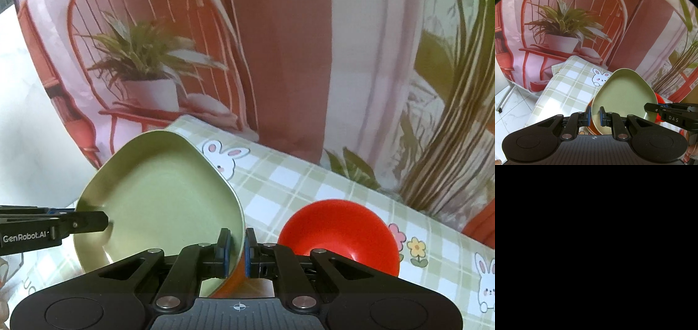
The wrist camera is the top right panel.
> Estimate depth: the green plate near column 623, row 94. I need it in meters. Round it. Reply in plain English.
That's 0.20 m.
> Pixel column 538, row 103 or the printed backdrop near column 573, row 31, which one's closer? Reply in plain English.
Pixel column 538, row 103 is nearer the lens.
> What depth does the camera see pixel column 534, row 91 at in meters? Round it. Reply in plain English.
Approximately 0.47 m.
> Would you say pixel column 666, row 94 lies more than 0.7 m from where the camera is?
no
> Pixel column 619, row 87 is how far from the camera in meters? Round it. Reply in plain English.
Around 0.20 m.
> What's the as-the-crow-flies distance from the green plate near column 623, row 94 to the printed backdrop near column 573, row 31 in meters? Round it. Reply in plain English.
I get 0.27 m.
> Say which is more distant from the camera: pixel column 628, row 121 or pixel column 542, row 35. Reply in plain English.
The more distant is pixel column 542, row 35.
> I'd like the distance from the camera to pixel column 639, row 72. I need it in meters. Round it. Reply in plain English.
Approximately 0.39 m.
